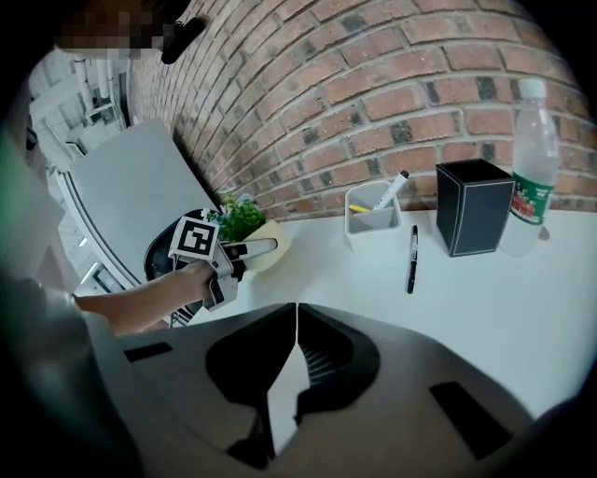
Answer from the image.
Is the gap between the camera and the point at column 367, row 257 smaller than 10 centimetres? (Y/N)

N

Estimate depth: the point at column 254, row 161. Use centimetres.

43

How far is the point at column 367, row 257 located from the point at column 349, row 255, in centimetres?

4

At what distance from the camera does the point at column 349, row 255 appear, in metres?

0.27

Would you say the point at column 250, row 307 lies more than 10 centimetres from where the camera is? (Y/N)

Y

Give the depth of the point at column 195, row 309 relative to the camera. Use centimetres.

46

